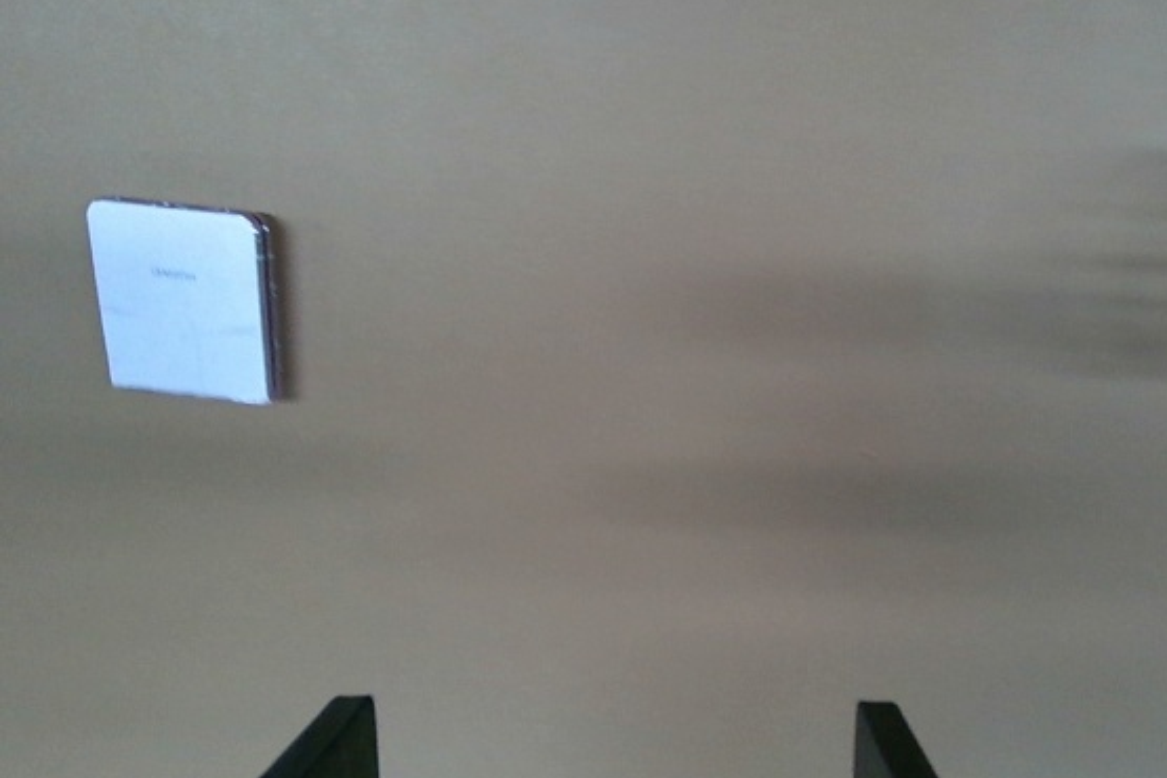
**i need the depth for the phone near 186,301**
approximately 0.363 metres

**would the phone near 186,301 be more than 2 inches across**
yes

